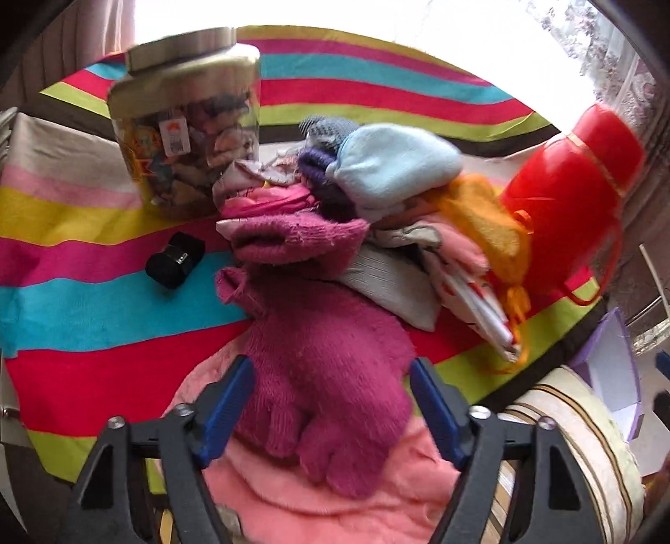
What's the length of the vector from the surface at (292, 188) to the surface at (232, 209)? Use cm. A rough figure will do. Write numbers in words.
Five centimetres
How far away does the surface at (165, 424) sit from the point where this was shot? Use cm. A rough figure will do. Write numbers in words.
Six centimetres
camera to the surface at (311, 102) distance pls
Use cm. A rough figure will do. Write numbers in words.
Thirty-three centimetres
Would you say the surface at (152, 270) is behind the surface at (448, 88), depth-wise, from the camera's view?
No
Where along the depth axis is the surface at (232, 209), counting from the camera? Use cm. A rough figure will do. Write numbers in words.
Seventeen centimetres
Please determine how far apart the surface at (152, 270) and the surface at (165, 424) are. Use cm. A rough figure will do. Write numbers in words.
Fourteen centimetres
